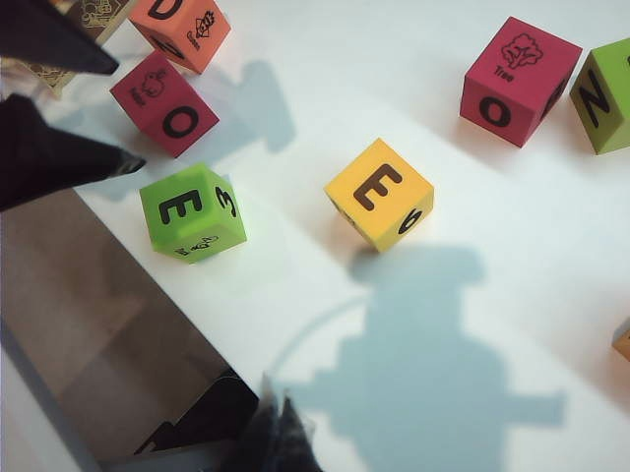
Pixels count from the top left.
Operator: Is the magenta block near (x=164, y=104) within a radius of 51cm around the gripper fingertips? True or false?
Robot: True
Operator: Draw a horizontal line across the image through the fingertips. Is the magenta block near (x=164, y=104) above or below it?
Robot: Above
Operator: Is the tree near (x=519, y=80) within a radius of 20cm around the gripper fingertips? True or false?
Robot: False
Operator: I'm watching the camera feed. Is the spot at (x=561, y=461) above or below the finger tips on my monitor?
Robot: Below
